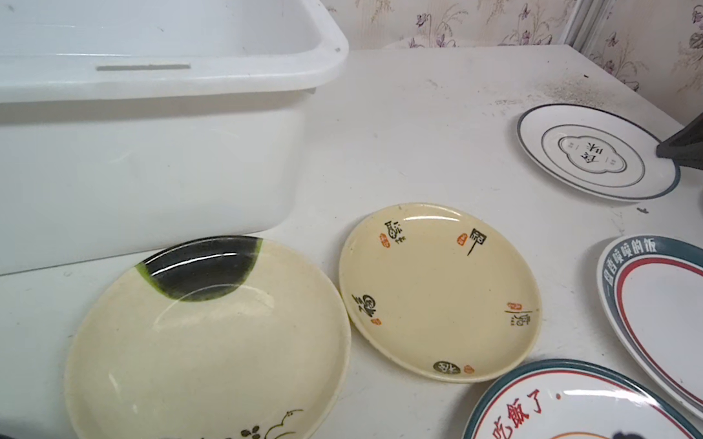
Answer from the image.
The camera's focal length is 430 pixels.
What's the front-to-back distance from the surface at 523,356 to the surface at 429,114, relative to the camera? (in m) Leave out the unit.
0.231
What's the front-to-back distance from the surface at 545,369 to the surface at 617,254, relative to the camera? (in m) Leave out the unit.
0.089
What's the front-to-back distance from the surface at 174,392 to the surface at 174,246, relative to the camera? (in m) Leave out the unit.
0.050
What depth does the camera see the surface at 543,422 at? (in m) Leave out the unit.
0.260
